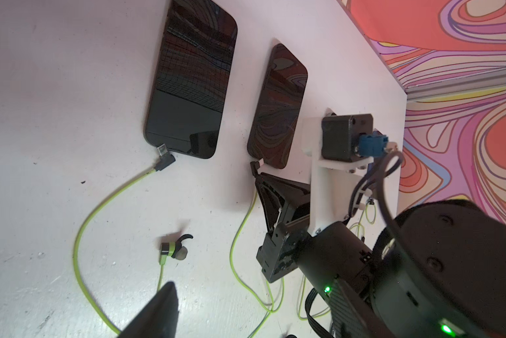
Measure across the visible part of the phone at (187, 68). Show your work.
Real span ≈ 7.2 cm
Edges: (158, 63), (228, 76)
Apparent span = sqrt((228 - 158)^2 + (76 - 63)^2) = 71 px
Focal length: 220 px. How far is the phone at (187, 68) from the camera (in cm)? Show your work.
Depth = focal length * real span / apparent span = 220 * 7.2 / 71 = 22.3 cm
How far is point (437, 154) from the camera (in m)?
0.649
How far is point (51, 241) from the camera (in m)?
0.158
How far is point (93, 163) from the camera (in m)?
0.172
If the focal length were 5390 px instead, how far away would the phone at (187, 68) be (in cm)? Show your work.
Depth = focal length * real span / apparent span = 5390 * 7.2 / 71 = 546.6 cm
